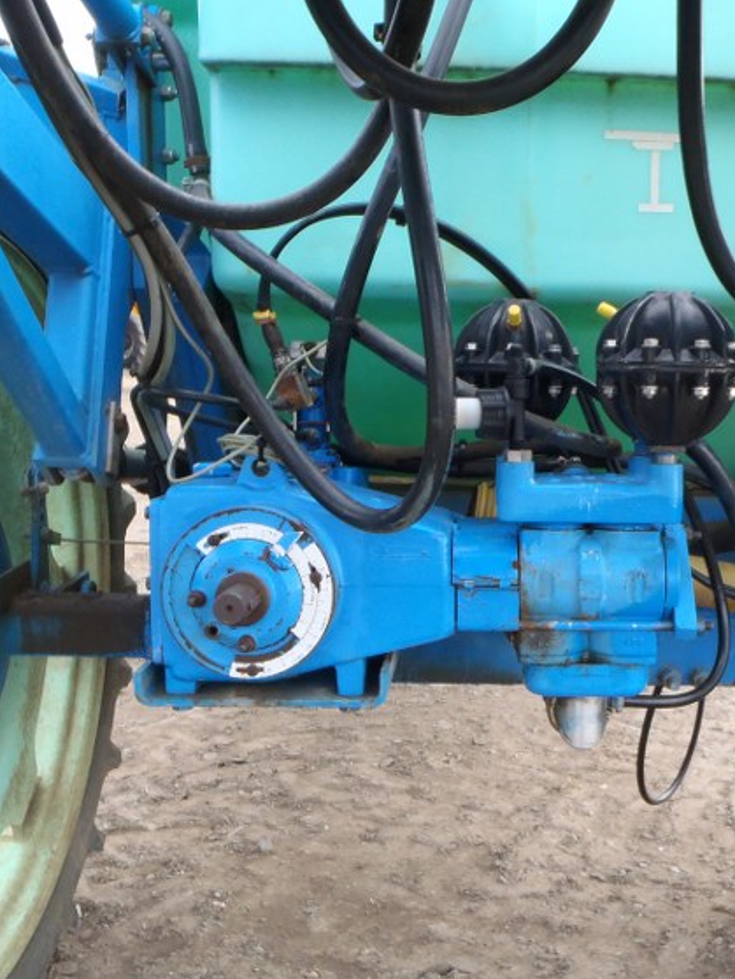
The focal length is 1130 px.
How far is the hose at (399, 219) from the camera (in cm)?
168.0
